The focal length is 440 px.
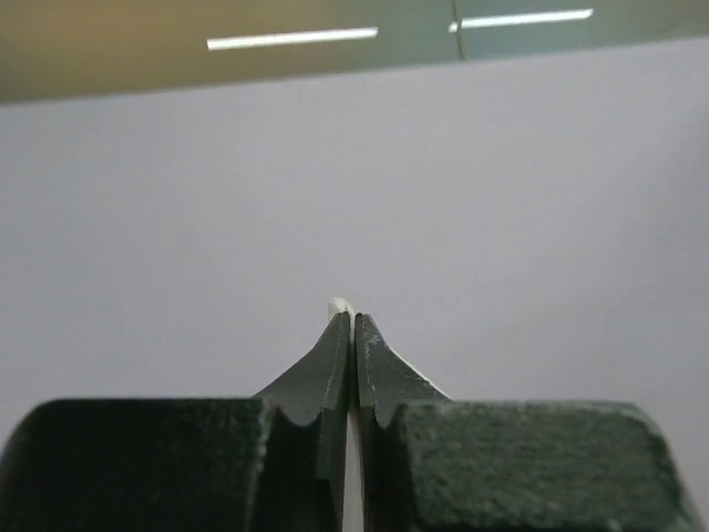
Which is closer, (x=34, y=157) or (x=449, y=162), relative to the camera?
(x=34, y=157)

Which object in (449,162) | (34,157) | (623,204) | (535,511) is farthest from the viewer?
(623,204)

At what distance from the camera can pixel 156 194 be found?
448mm

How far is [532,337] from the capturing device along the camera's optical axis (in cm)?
56.0

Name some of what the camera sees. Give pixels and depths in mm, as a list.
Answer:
- plain lilac wall (442, 201): 520 mm

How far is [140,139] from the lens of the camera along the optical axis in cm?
44.6

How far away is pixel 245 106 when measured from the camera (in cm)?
47.4

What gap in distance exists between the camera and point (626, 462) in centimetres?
3.1

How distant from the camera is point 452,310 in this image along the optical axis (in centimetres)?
53.0

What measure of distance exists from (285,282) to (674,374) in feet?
1.889

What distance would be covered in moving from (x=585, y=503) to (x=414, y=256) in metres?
0.490

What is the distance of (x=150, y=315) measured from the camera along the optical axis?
0.451 meters

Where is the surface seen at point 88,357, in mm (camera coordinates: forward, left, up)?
(440, 275, -86)

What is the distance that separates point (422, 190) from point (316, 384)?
0.453m

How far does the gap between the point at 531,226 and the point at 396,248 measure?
18.3cm

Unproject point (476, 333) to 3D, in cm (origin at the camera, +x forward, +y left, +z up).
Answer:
(53.9, -14.9, -7.5)

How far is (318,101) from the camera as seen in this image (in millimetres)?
491

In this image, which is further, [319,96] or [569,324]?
[569,324]
